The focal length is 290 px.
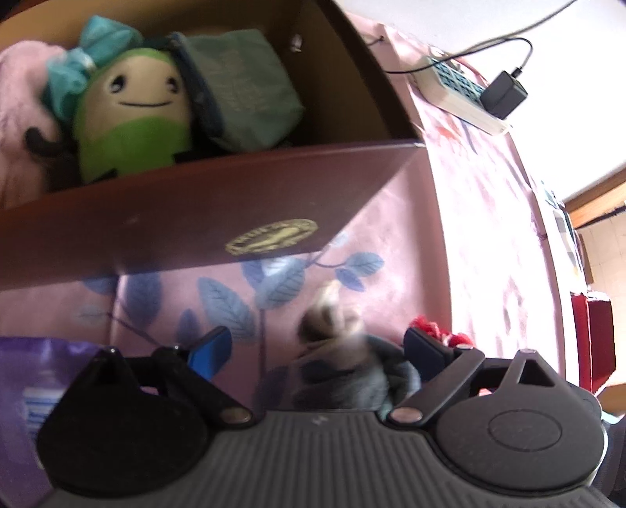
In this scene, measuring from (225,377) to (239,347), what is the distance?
19 millimetres

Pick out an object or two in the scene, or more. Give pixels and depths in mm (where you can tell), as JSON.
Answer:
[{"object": "teal pouch", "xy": [246, 90], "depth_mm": 150}, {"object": "grey plush toy", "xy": [344, 367], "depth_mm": 126}, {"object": "pink plush", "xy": [15, 117]}, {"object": "green smiling plush", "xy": [132, 117], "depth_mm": 103}, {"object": "brown cardboard box", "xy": [187, 218], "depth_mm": 86}]

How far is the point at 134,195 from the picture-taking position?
61 mm

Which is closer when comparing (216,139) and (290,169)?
(290,169)

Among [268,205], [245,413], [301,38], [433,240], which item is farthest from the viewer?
[433,240]

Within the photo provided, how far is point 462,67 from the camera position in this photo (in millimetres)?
446

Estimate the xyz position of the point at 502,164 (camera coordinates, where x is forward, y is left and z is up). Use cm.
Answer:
(35.4, -26.5, 14.1)

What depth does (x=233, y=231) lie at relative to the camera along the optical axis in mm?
111

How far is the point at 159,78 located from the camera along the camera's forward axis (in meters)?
0.113

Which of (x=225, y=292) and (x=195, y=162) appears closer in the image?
(x=195, y=162)

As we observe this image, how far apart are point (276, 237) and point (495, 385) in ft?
0.370

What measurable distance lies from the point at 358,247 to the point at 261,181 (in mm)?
137

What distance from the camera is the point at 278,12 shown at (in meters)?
0.180

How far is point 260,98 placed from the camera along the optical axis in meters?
0.153

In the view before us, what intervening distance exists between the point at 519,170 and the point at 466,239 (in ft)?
0.789

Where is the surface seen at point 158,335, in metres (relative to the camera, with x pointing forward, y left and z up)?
(0.140, 0.092, -0.042)

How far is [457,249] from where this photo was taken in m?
0.249

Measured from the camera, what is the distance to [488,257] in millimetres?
266
